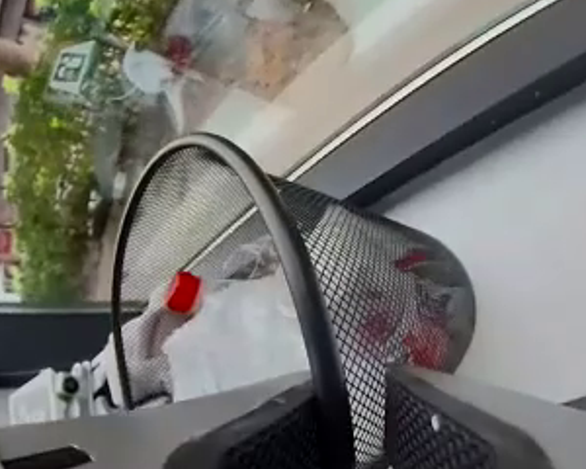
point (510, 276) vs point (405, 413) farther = point (510, 276)
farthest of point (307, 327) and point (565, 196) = point (565, 196)
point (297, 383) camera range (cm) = 9.4
